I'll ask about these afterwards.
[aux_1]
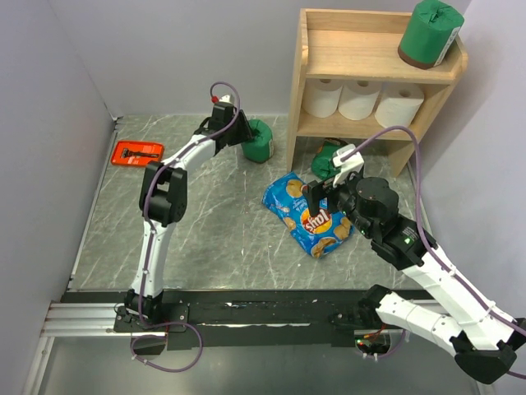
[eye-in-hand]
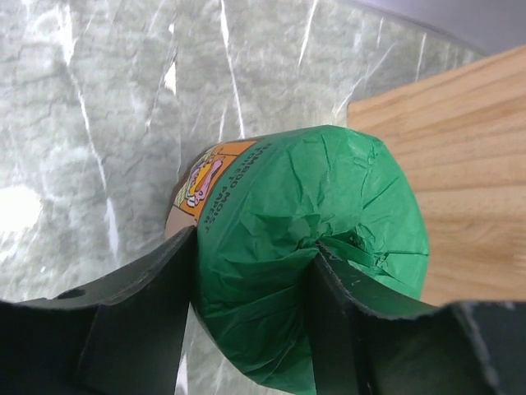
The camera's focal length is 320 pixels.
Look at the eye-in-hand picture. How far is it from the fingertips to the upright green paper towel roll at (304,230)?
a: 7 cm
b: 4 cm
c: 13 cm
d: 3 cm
b
